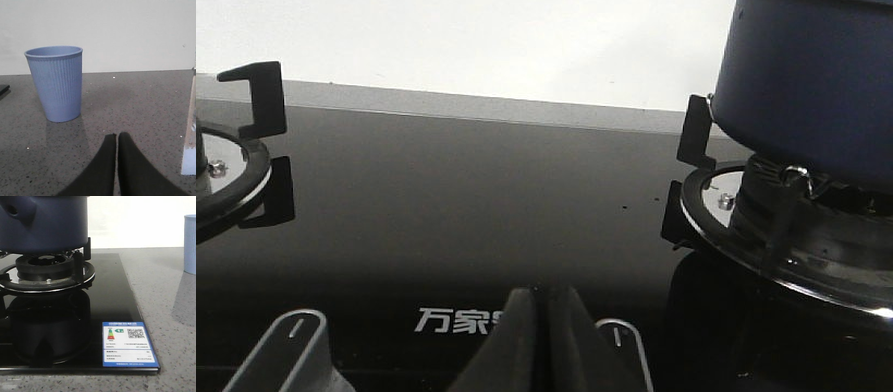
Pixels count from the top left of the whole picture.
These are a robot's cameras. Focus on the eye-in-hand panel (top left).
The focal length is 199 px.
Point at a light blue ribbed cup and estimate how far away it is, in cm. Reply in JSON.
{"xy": [56, 83], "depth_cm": 28.2}
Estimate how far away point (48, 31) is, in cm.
52.6
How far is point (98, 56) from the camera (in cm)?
55.7
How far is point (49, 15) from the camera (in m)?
0.51
